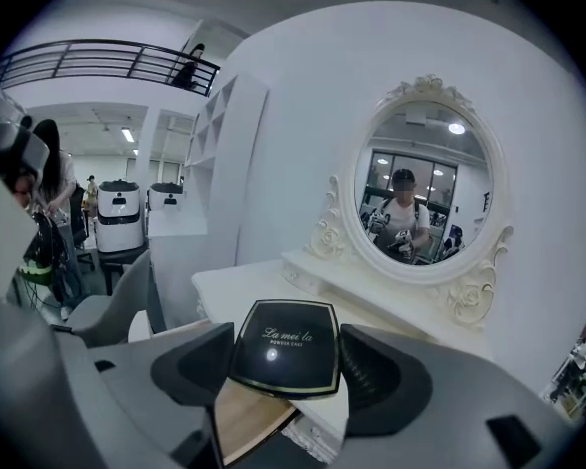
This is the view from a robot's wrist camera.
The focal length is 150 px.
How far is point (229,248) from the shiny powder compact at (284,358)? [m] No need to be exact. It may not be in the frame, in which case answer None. 1.12 m
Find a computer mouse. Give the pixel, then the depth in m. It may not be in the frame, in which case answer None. None
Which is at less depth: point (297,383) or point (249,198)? Point (297,383)
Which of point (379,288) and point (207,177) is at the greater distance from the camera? Point (207,177)
